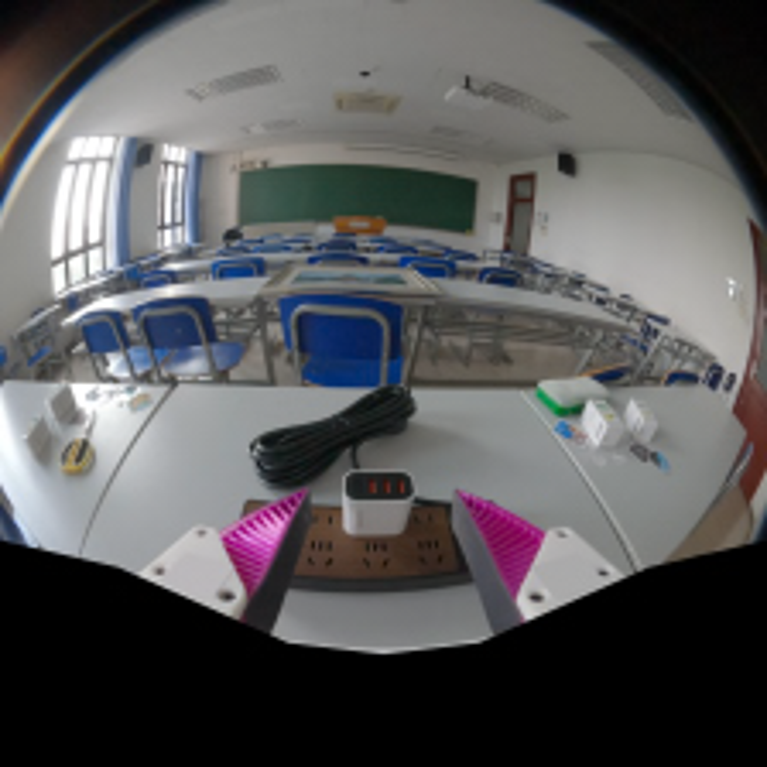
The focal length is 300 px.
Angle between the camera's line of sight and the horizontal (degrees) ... 31°
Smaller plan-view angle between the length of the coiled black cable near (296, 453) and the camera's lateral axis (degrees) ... 40°
